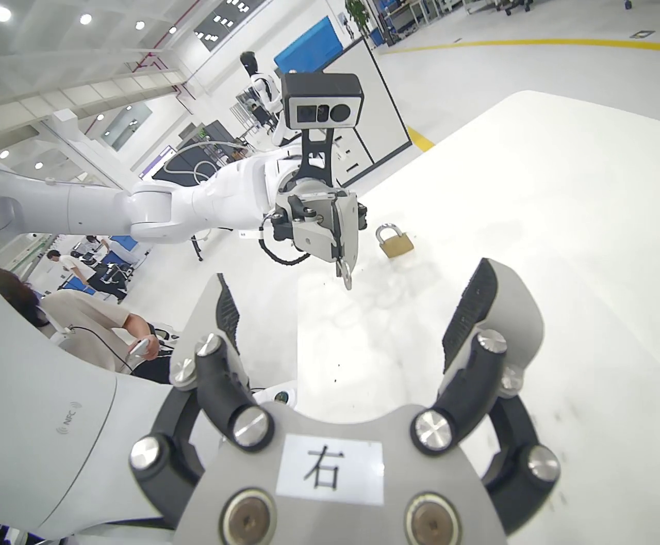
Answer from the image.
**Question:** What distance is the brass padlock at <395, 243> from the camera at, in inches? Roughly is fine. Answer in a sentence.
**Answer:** The brass padlock at <395, 243> is at a depth of 15 in.

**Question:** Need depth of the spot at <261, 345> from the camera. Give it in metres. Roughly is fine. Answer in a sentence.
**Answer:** From where the picture was taken, the spot at <261, 345> is about 1.86 m away.

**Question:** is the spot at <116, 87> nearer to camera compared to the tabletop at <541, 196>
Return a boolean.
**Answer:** False

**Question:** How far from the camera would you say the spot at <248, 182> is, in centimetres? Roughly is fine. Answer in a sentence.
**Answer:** From the viewpoint of this photo, the spot at <248, 182> is 37 cm away.

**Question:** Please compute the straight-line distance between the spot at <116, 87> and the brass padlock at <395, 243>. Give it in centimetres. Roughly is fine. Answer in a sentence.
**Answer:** distance from the spot at <116, 87> to the brass padlock at <395, 243> is roughly 717 cm

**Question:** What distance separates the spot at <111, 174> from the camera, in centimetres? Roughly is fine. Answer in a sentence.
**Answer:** The spot at <111, 174> sits 416 cm from the camera.

